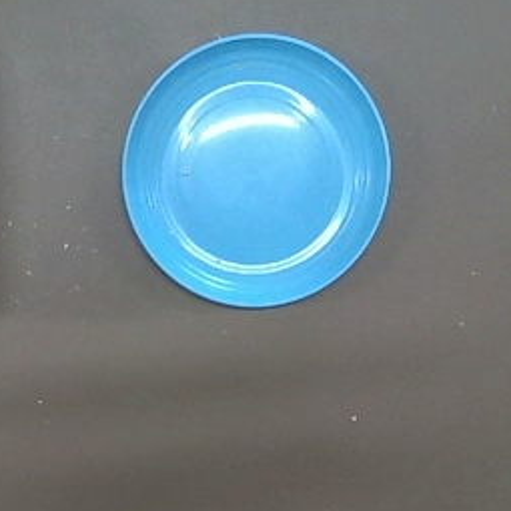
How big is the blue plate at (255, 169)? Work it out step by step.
Real size: about 19.7 cm
Opposite edges: (256, 35), (256, 305)
Apparent size = 305 - 35 = 270 px
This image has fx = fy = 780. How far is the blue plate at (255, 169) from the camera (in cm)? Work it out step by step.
Distance = focal length * real size / apparent size = 780 * 19.7 / 270 = 56.9 cm
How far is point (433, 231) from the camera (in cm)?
60.9
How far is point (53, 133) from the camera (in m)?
0.591
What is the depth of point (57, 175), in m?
0.598
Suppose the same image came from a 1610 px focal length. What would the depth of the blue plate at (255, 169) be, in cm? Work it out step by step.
Distance = focal length * real size / apparent size = 1610 * 19.7 / 270 = 117.5 cm
